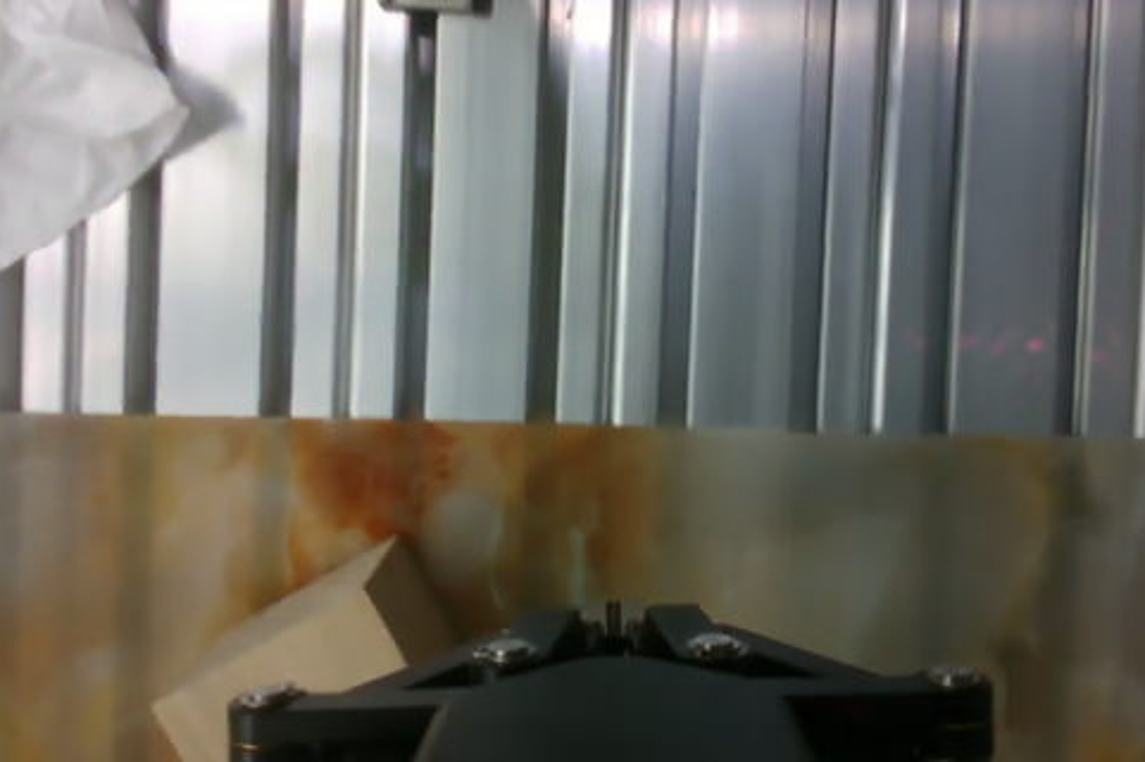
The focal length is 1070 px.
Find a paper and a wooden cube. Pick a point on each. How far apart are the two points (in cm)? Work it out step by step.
Paper: at (22, 108), depth ≈ 31.6 cm
Wooden cube: at (363, 622), depth ≈ 26.6 cm
Difference in the image plane ≈ 17.7 cm
Depth difference = 31.6 - 26.6 = 5.0 cm
Total distance = √(difference in the image plane² + depth difference²) = √(17.7² + 5.0²) = 18.4 cm
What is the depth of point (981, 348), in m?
0.33
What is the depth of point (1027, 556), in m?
0.33
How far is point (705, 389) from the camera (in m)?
0.33
